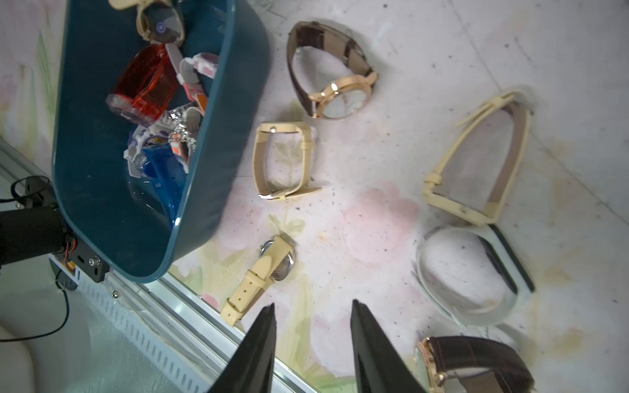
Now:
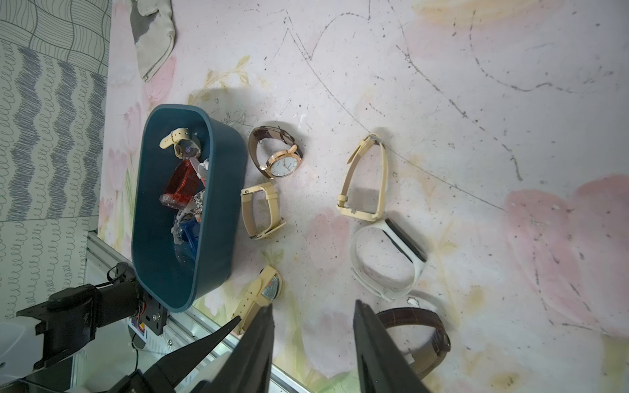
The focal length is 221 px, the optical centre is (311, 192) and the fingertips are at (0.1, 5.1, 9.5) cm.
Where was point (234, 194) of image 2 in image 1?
[241, 125]
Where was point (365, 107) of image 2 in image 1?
[504, 43]
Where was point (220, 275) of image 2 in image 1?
[204, 236]
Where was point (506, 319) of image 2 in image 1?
[600, 374]
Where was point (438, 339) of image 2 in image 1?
[514, 382]
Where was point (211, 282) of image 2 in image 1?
[191, 244]
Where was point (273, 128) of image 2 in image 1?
[335, 31]
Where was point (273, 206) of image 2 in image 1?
[307, 161]
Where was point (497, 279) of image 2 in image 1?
[609, 329]
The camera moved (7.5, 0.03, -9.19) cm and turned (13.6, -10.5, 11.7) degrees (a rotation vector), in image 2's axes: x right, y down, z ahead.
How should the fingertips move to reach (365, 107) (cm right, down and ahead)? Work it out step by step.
In image 1: (504, 43)
Lens distortion: small
Corrected for the turn = (504, 43) rotated by (-13.6, 10.5, -11.7) degrees = (517, 53)
Disparity in x = 517 - 365 = 152 px
Pixels from centre = 517 - 311 = 206 px
Depth = (focal length * move right - pixels from centre * move ahead) / disparity = (221 * 7.5 - 206 * (-9.19)) / 152 = (1657.5 - (-1893.14)) / 152 = 3550.64 / 152 = 23.4 cm
Right of the camera ~ 5.7 cm
Down from the camera ~ -8.3 cm
From the fingertips = (right, down, depth) - fingertips = (5.7, -8.3, 23.4) - (0.1, 5.1, 9.5) = (5.6, -13.4, 13.9) cm
Would the fingertips close on that exact spot? no
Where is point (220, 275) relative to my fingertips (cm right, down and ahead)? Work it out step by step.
In image 1: (204, 236)
Lens distortion: small
Corrected for the turn = (204, 236) rotated by (-13.6, 10.5, -11.7) degrees = (260, 307)
Disparity in x = 260 - 220 = 40 px
Pixels from centre = 260 - 311 = -51 px
Depth = (focal length * move right - pixels from centre * move ahead) / disparity = (221 * 7.5 - (-51) * (-9.19)) / 40 = (1657.5 - 468.69) / 40 = 1188.81 / 40 = 29.7 cm
Right of the camera ~ -12.2 cm
Down from the camera ~ 10.6 cm
From the fingertips = (right, down, depth) - fingertips = (-12.2, 10.6, 29.7) - (0.1, 5.1, 9.5) = (-12.3, 5.5, 20.2) cm
Would the fingertips close on that exact spot? no
